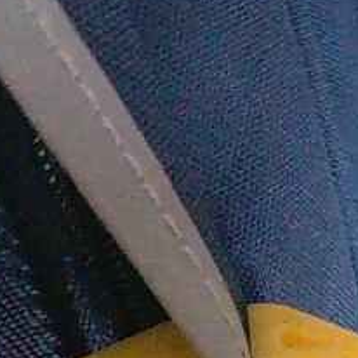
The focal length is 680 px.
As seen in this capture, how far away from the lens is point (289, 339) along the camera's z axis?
0.082 meters

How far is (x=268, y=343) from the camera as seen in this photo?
80 mm

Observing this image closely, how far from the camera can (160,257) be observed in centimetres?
7.2

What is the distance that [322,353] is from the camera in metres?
0.077
